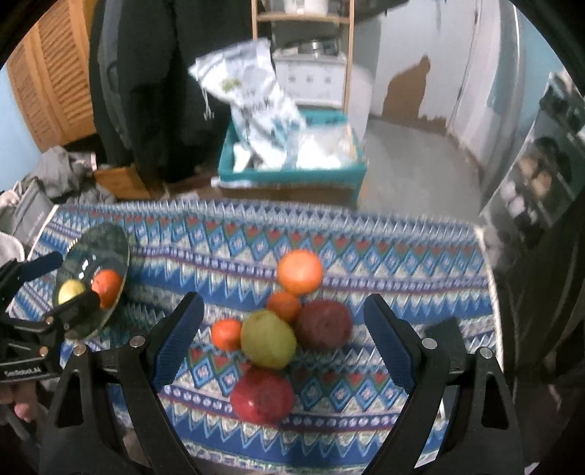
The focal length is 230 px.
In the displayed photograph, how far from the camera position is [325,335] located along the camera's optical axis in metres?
0.234

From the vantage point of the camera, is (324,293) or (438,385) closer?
(438,385)

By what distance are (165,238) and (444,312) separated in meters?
0.484

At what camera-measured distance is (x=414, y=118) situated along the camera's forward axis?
1.284m

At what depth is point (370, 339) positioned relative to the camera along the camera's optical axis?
27.6cm

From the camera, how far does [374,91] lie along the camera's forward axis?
1.196 m

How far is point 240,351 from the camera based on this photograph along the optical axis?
0.271 m

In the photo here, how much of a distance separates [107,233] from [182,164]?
1.768 feet

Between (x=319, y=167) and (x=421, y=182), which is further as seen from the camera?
(x=421, y=182)

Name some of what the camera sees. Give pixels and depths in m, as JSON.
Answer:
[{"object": "dark red fruit", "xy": [324, 323], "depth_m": 0.239}, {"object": "bright red fruit", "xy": [261, 395], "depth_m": 0.187}, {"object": "green apple", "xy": [269, 338], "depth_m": 0.221}]

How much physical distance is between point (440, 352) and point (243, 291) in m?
0.287

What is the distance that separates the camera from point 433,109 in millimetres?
1172

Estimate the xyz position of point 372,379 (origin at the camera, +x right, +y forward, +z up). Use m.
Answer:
(0.119, 0.239, -0.191)

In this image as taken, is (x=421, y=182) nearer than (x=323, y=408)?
No

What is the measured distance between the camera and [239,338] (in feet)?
0.814

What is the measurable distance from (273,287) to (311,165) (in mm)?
311

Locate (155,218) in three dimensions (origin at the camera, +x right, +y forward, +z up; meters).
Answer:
(-0.244, 0.385, 0.034)

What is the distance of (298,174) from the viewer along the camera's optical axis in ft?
1.599
